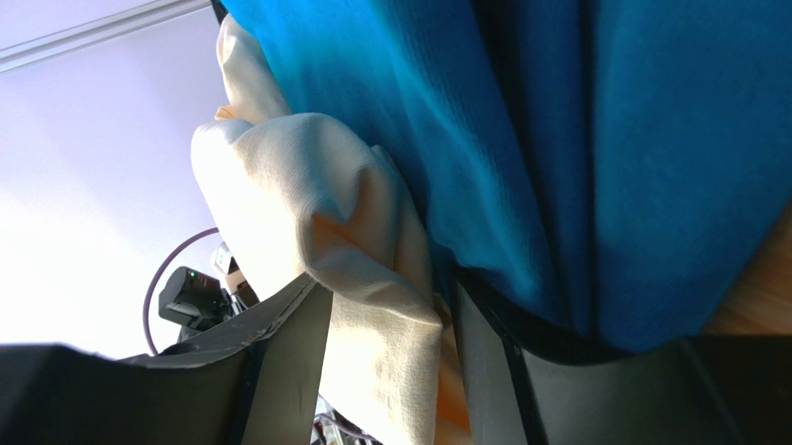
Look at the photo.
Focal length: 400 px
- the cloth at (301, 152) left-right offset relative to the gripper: 2.8 cm left
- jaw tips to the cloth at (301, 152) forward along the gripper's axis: 1.6 cm
